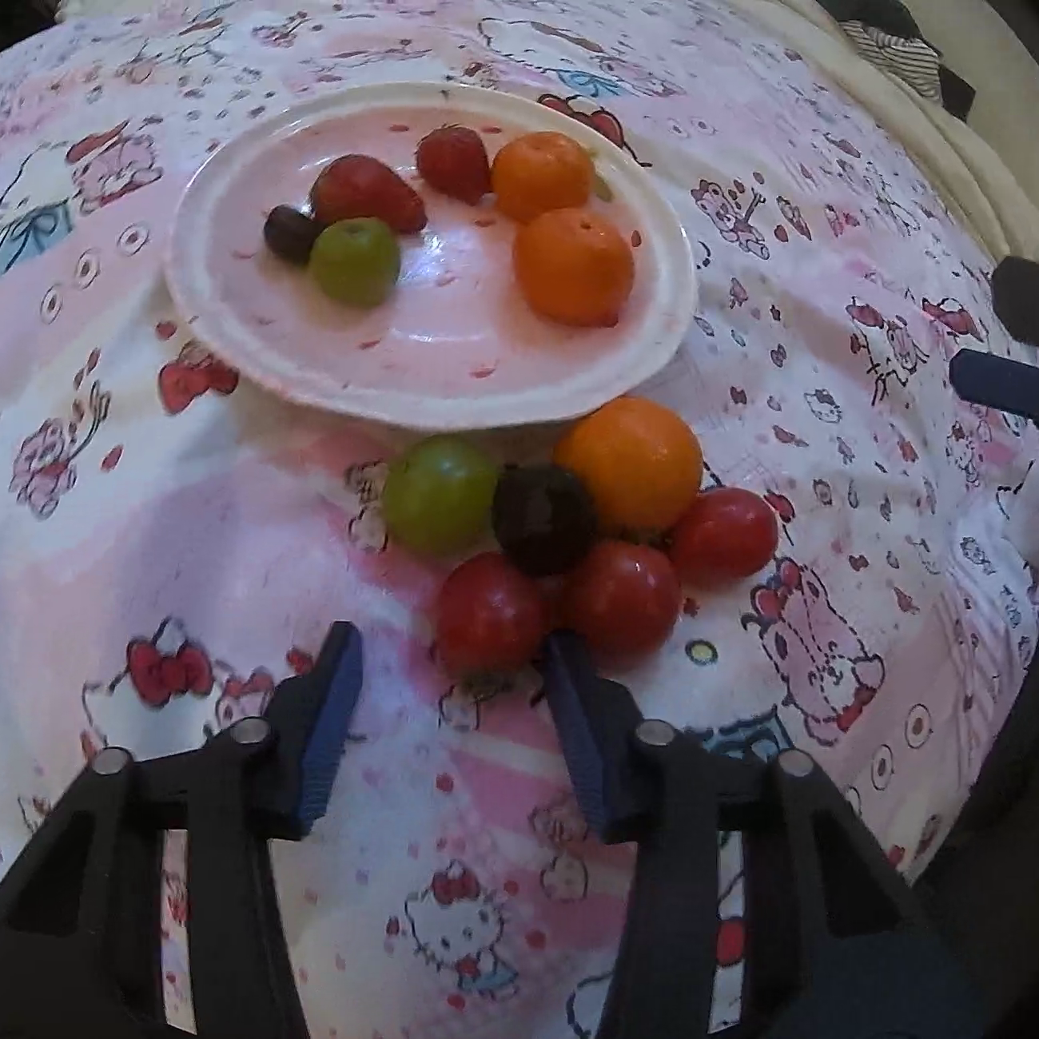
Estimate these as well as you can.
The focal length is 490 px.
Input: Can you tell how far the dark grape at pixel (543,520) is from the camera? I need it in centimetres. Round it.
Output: 11 centimetres
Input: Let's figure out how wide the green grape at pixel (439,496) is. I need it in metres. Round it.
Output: 0.03 metres
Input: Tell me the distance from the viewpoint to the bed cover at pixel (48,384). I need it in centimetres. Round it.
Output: 13 centimetres
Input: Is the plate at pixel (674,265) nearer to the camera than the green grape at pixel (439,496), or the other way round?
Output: the green grape
